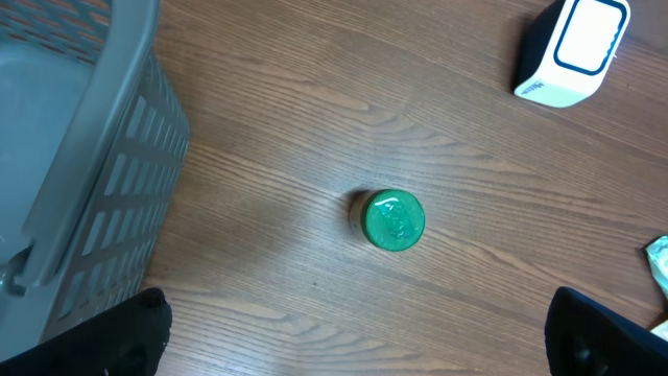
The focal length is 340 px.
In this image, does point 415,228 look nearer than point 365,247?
Yes

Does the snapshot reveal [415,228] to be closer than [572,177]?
Yes

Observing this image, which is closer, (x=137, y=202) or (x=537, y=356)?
(x=137, y=202)

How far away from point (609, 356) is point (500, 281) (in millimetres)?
436

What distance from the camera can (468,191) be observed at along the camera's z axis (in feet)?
1.506

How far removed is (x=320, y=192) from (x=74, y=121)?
29.9 cm

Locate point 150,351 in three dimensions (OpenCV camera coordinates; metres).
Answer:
(-0.048, 0.042, 0.087)

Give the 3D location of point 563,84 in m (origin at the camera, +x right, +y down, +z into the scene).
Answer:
(0.288, -0.132, 0.424)

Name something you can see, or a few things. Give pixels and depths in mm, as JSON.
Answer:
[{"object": "scanner", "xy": [574, 47], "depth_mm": 411}, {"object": "jar", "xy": [394, 218], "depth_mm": 353}]

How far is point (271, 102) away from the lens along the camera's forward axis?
42.3 cm

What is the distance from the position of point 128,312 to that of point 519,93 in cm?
51.6

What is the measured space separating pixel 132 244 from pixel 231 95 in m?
0.216

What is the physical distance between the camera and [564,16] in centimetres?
40.1

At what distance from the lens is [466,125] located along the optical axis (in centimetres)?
46.2

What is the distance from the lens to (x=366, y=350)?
1.413 feet

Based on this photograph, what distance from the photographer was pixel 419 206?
0.358 m

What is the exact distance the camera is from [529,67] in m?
0.441

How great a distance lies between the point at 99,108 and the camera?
0.149m
